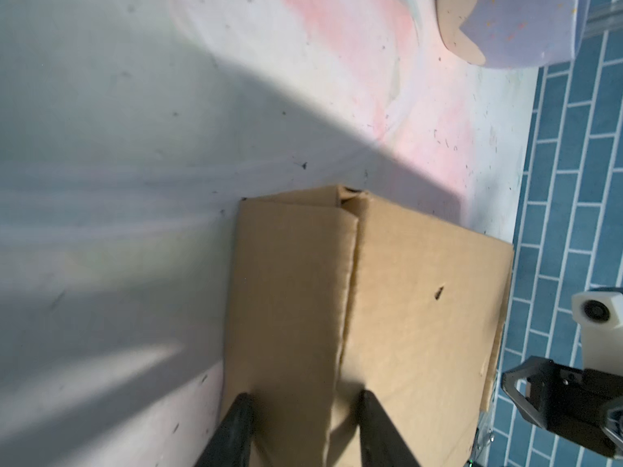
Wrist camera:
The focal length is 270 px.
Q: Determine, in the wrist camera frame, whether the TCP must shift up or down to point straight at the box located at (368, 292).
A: Up.
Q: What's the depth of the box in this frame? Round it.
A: 8 centimetres.
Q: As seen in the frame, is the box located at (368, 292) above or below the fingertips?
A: Above.
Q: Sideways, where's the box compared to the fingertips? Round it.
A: Right: 2 centimetres.
